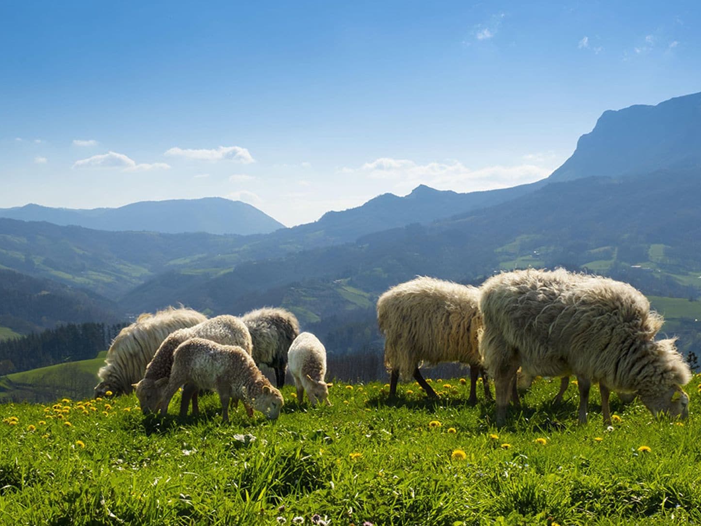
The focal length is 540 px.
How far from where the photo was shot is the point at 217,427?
27.3ft

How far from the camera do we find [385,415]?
9882 mm

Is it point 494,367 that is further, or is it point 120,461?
point 494,367

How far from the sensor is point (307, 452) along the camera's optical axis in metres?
5.06

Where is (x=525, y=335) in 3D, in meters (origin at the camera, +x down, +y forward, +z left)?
(1.31, 9.61, -3.14)

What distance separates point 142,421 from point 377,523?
6.56m

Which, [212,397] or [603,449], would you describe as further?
[212,397]

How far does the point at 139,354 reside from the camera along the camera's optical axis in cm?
1730

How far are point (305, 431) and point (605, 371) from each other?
512 cm

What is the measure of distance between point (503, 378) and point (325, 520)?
6.74 meters

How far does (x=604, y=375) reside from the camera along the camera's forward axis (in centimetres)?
893

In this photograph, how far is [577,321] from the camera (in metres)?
9.12

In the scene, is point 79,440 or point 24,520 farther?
point 79,440

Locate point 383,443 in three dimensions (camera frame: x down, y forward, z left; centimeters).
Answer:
(221, 656, -40)

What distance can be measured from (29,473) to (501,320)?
25.2 ft

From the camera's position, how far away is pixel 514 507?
171 inches

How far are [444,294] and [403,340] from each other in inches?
58.8

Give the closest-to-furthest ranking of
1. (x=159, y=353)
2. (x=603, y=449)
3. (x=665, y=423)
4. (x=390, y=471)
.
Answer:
1. (x=390, y=471)
2. (x=603, y=449)
3. (x=665, y=423)
4. (x=159, y=353)

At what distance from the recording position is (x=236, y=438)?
6.28 meters

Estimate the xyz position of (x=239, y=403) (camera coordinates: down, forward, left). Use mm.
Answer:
(3246, 12329, 2563)

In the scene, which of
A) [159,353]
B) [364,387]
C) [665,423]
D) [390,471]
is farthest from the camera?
[364,387]

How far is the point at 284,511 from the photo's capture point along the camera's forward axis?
406 cm

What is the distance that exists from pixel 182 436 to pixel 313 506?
4475mm
